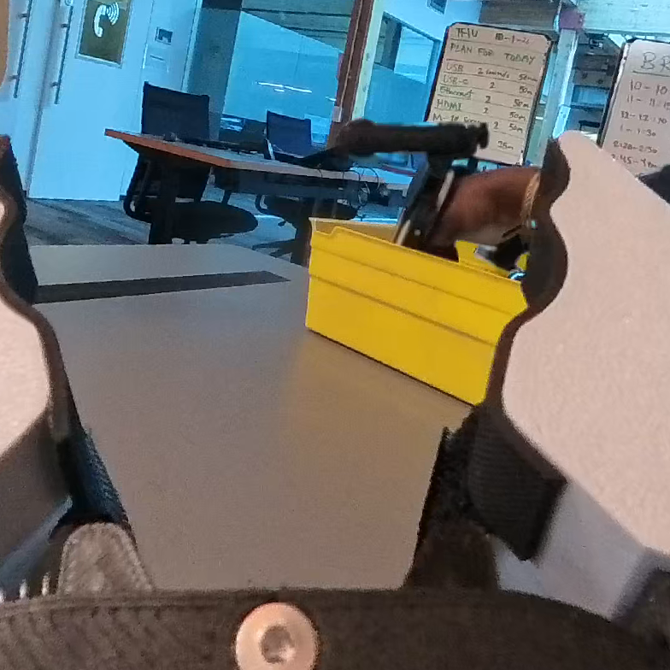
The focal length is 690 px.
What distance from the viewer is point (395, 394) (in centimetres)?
54.2

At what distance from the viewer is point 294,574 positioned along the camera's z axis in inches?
12.06

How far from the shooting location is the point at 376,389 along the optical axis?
538 millimetres

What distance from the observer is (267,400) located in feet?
1.558

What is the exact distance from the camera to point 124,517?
1.020 ft

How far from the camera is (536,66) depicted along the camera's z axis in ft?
5.104

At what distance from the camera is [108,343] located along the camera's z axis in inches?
19.94
